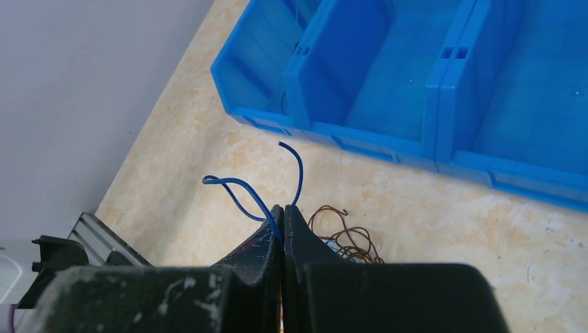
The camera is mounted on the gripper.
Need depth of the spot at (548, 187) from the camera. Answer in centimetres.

21.4 cm

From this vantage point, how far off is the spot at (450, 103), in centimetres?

21.9 cm

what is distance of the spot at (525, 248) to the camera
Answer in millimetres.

244 mm

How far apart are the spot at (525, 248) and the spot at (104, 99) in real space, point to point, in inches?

31.0 in

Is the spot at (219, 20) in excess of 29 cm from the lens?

Yes

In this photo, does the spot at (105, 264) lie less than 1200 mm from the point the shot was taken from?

Yes

